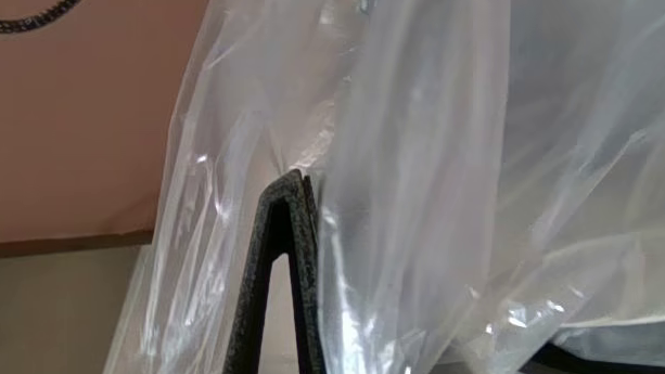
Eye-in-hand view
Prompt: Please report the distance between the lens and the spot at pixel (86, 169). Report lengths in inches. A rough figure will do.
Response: 33 inches

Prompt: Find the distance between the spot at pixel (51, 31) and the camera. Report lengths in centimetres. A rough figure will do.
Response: 73 centimetres

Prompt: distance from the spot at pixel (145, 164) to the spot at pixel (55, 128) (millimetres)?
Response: 141 millimetres

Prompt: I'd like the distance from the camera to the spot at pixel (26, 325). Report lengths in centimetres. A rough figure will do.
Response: 97 centimetres

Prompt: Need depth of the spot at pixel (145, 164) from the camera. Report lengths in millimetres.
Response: 906 millimetres

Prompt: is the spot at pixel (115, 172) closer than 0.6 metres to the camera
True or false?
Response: false

